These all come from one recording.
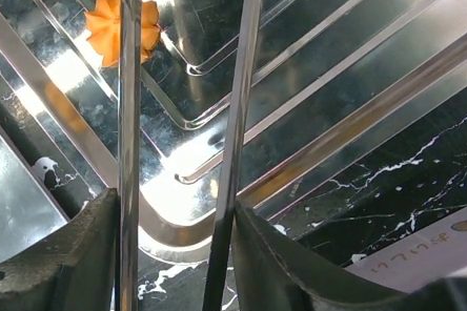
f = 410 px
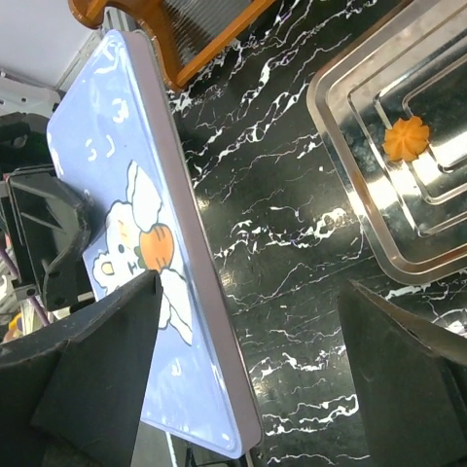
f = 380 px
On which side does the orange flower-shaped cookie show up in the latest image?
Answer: right
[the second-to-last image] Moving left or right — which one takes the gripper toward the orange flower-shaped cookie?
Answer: left
